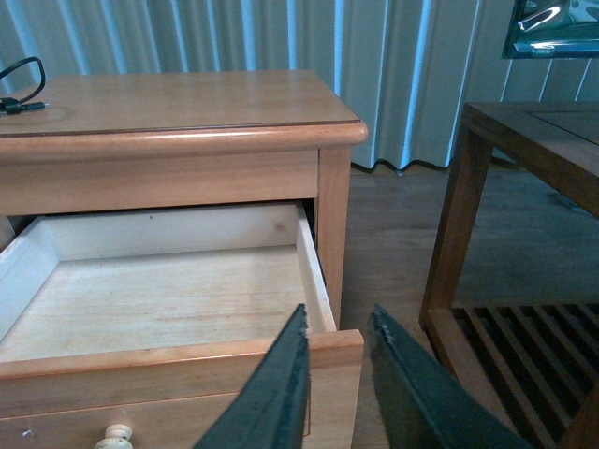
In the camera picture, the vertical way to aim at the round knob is down.
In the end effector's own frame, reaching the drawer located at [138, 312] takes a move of 7.7 in to the left, 9.0 in down and 9.7 in forward.
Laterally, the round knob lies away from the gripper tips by 5.5 in to the left.
